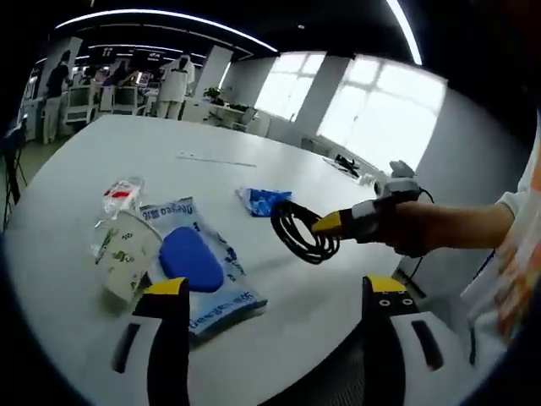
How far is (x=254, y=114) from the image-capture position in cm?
307.1

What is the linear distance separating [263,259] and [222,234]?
0.079m

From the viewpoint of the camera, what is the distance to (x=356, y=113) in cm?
237.5

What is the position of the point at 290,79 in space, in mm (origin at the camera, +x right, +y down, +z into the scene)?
(340, -2834, 3442)

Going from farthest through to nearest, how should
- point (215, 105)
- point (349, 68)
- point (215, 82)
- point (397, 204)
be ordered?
point (215, 82) → point (215, 105) → point (349, 68) → point (397, 204)

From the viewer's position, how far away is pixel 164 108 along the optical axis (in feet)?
6.655

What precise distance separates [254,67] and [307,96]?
285.9cm

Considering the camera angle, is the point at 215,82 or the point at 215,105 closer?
the point at 215,105

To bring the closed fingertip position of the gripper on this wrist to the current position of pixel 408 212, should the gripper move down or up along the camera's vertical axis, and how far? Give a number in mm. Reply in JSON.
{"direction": "up", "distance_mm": 34}

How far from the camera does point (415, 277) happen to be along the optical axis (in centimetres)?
158.9

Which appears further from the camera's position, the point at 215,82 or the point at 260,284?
the point at 215,82

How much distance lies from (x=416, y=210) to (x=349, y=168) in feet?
5.132

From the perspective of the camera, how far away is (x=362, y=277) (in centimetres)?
32.4

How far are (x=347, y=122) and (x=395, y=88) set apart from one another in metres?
1.032

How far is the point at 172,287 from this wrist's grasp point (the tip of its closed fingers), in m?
0.072

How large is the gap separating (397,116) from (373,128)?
0.443 meters

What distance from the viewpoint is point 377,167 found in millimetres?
2183

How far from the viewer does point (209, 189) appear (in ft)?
1.273

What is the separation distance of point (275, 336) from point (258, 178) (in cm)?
45.0

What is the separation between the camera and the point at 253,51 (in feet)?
13.236

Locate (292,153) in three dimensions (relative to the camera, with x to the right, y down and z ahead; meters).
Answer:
(0.109, -0.316, 1.157)

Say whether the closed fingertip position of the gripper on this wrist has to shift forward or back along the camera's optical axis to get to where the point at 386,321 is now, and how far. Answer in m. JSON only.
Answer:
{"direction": "back", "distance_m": 0.069}

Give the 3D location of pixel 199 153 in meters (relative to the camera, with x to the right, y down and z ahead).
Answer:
(-0.255, -0.159, 0.547)

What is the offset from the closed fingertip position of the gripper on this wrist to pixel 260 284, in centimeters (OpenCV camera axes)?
(-1.9, 6.7, 10.7)

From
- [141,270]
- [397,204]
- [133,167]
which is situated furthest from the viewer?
[133,167]

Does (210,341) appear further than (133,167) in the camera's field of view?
No

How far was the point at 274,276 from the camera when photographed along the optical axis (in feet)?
0.832
